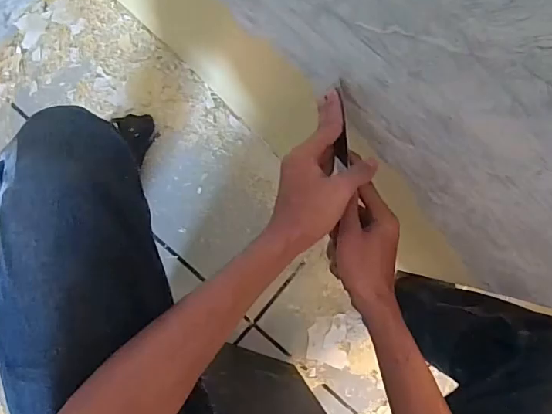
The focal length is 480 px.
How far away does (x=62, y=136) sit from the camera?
29.7 cm

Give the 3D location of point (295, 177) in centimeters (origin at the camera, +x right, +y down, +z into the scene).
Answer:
(1.7, -2.6, 41.4)

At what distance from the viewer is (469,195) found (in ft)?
1.332

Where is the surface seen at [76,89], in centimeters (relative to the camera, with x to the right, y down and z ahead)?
(-35.9, -23.2, 81.0)

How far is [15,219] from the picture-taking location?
0.957 feet

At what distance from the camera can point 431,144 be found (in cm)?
39.8

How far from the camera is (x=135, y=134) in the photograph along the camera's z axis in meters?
0.825

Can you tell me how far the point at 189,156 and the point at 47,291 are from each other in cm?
57.3

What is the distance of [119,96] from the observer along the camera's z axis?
82.7 centimetres

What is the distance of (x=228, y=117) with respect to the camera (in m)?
0.859

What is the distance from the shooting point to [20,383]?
0.301m

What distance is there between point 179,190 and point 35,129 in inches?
21.27

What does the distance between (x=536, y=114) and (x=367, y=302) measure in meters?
0.228

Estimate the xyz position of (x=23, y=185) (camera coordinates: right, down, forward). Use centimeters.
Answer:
(-16.9, -2.2, 29.0)

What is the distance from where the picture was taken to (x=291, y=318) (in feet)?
2.879
